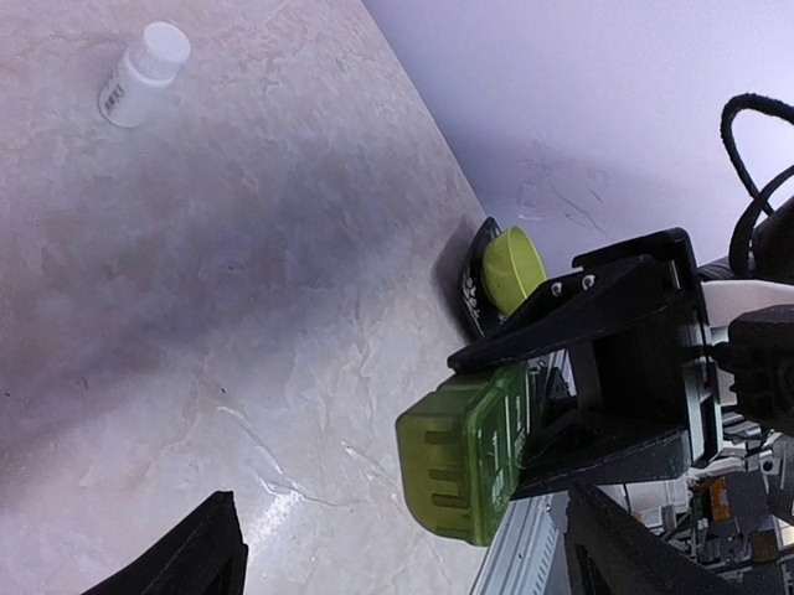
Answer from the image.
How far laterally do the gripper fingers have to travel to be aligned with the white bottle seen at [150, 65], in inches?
4.8 left
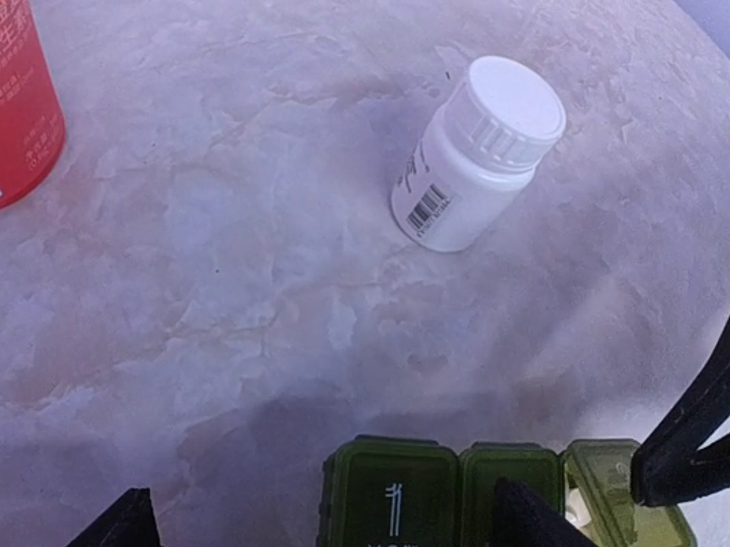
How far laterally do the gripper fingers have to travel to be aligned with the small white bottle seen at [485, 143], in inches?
1.5 right
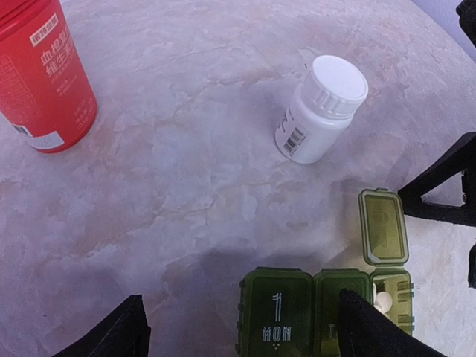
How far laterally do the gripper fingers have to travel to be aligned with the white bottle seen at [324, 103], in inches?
1.4 right
